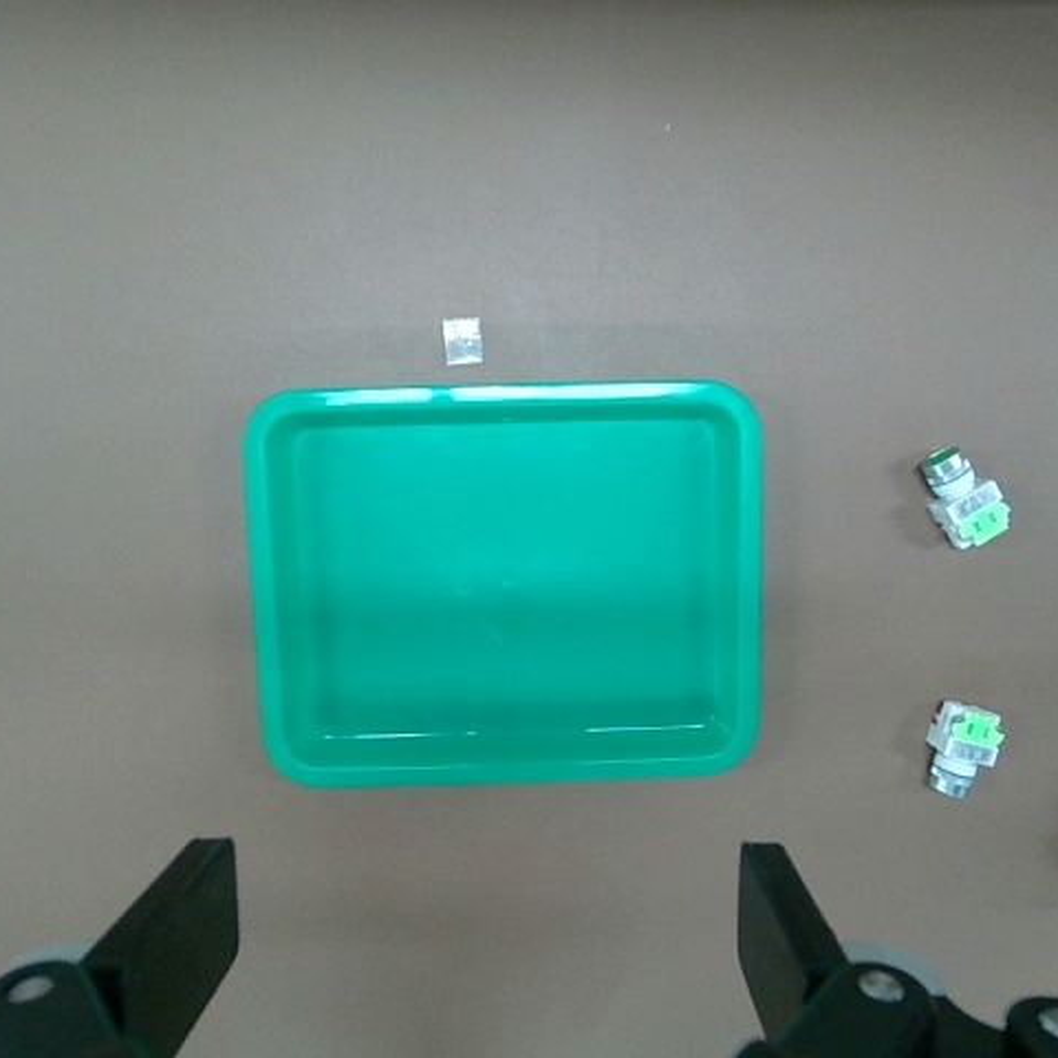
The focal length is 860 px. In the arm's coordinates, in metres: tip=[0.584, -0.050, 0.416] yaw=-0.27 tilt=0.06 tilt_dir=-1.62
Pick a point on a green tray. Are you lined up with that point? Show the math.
Green tray: at (510, 583)
Spot straight below the gripper: (521, 537)
Gap right in the image ≈ -0.009 m
Gap up in the image ≈ -0.032 m
Image right, in the arm's axes = (cos(yaw), sin(yaw)) = (cos(-0.27), sin(-0.27)) = (0.964, -0.267)
Image up, in the arm's axes = (-sin(yaw), cos(yaw)) = (0.267, 0.964)
Move = gap right × image right + gap up × image up = -0.009 × (0.964, -0.267) + (-0.032) × (0.267, 0.964) = (-0.017, -0.028) m
Target = tip + move = (0.584, -0.050) + (-0.017, -0.028) = (0.567, -0.078) m
Distance to move = √((-0.017)² + (-0.028)²) = 0.033 m
Lined up (within 0.02 m)? 0.033 ≥ 0.02, so no
